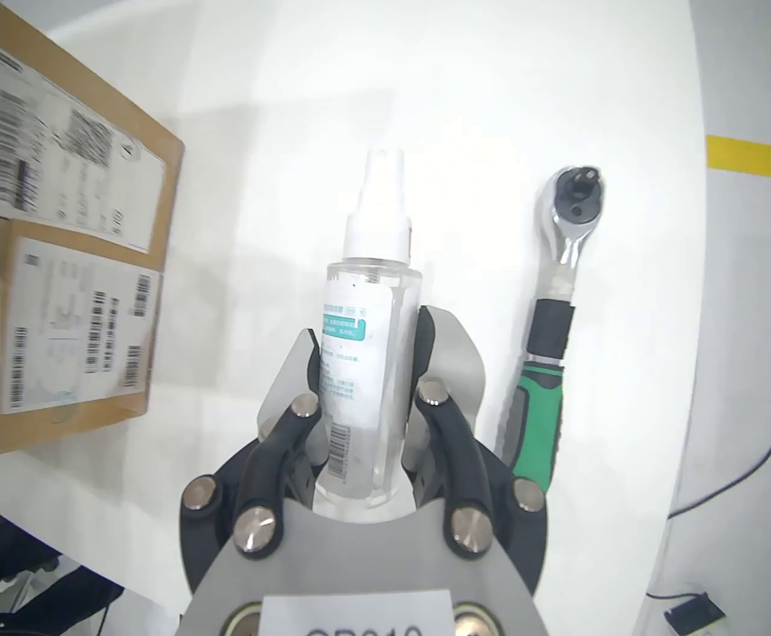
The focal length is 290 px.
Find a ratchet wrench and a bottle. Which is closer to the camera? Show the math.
Ratchet wrench: pixel (571, 202), depth ≈ 16.9 cm
Bottle: pixel (373, 290), depth ≈ 9.3 cm
Compare the depths: 9.3 < 16.9
Answer: bottle
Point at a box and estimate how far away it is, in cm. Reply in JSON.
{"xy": [89, 171], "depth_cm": 17.5}
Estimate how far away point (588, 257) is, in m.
0.18
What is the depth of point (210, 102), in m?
0.24
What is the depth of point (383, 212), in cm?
9.8
